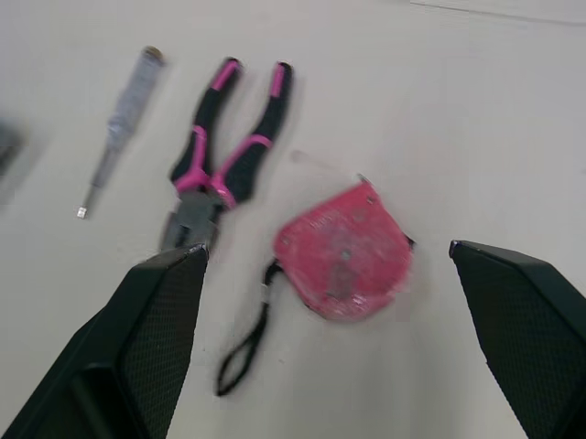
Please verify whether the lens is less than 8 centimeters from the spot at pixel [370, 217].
no
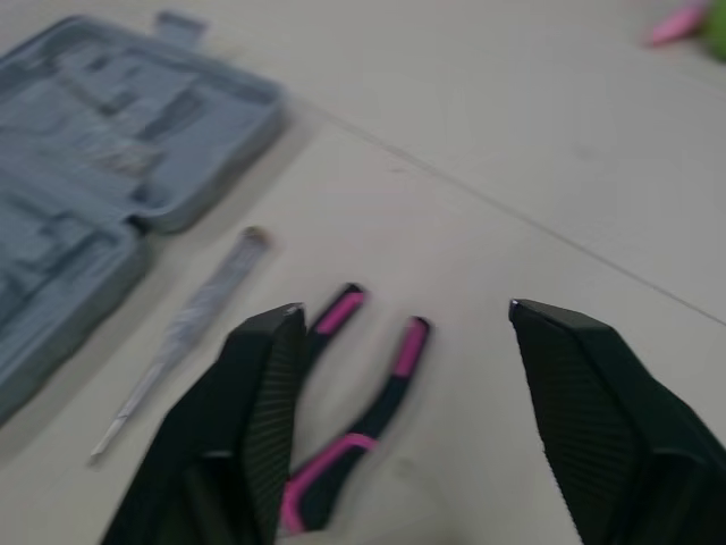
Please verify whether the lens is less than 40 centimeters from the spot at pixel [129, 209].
yes
